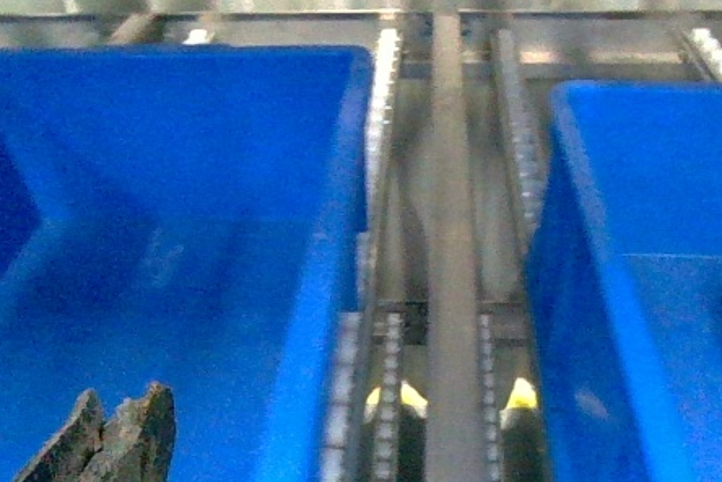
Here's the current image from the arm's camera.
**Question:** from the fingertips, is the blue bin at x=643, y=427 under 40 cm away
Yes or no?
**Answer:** yes

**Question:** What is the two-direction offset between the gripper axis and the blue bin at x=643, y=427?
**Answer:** right by 9.1 cm, down by 11.7 cm

